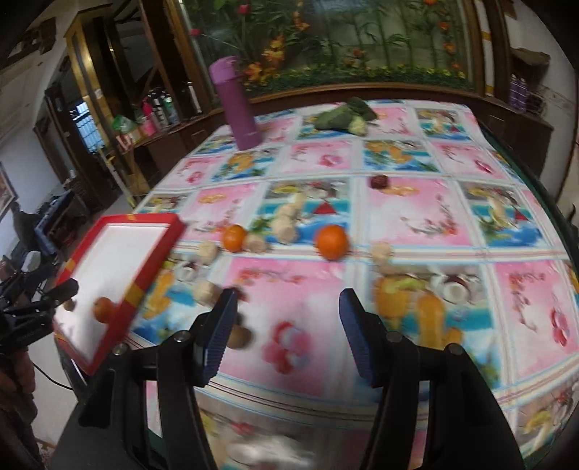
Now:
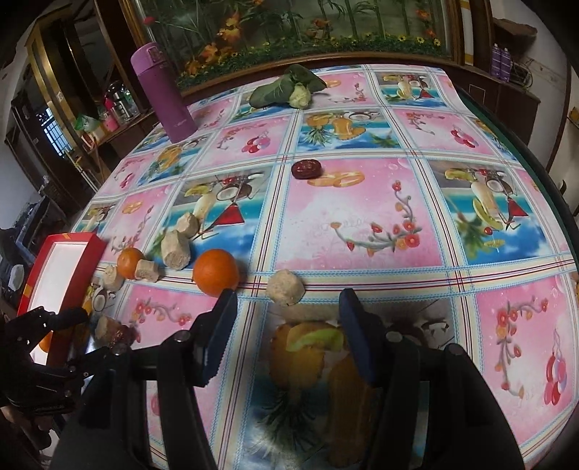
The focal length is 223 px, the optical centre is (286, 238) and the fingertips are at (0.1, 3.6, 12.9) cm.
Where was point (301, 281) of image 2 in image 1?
[391, 251]
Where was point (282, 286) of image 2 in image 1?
[386, 252]
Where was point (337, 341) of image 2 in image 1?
[418, 286]
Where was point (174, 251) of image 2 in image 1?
[287, 228]
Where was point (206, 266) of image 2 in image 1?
[330, 237]
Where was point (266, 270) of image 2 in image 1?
[363, 244]
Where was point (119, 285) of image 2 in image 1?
[212, 258]
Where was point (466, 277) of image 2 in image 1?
[487, 253]
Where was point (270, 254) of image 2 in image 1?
[364, 235]
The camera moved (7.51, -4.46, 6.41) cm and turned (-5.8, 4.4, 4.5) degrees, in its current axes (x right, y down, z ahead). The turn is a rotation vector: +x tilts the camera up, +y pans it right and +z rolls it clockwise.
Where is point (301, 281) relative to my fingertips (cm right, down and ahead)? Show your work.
In image 1: (391, 251)
Lens distortion: too large to triangulate
Estimated depth: about 13.7 cm
Right of the camera = (x - centre x) * depth / focal length = (301 - 286) * 13.7 / 223 = 0.9 cm
Down from the camera = (y - centre y) * depth / focal length = (281 - 238) * 13.7 / 223 = 2.6 cm
From the fingertips = (right, down, depth) - fingertips = (0.9, 2.6, 13.7) - (0.1, 3.6, 12.9) = (0.8, -1.0, 0.8) cm
Between the fingers? maybe
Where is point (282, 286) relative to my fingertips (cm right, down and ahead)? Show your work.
In image 1: (386, 252)
Lens distortion: too large to triangulate
Estimated depth: about 13.4 cm
Right of the camera = (x - centre x) * depth / focal length = (282 - 286) * 13.4 / 223 = -0.2 cm
Down from the camera = (y - centre y) * depth / focal length = (286 - 238) * 13.4 / 223 = 2.9 cm
From the fingertips = (right, down, depth) - fingertips = (-0.2, 2.9, 13.4) - (0.1, 3.6, 12.9) = (-0.3, -0.7, 0.5) cm
Between the fingers? maybe
